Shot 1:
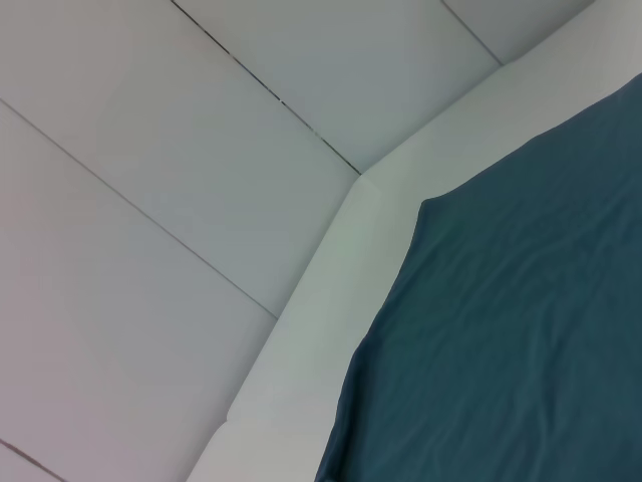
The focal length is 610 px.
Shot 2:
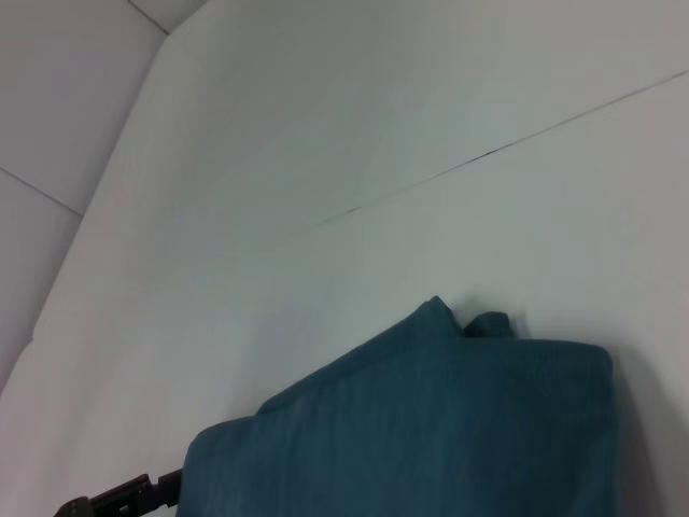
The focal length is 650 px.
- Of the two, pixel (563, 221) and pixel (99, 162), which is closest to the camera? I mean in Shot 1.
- pixel (563, 221)
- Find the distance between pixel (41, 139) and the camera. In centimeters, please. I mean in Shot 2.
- about 97 centimeters
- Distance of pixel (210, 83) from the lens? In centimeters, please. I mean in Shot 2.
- about 86 centimeters
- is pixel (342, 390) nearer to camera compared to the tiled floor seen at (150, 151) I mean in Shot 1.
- yes
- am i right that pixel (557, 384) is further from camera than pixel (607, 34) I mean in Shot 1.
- no
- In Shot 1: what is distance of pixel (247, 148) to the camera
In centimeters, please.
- about 114 centimeters
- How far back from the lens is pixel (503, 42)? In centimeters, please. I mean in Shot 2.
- about 45 centimeters
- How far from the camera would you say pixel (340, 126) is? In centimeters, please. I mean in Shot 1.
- about 119 centimeters
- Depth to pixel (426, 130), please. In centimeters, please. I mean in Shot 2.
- about 46 centimeters
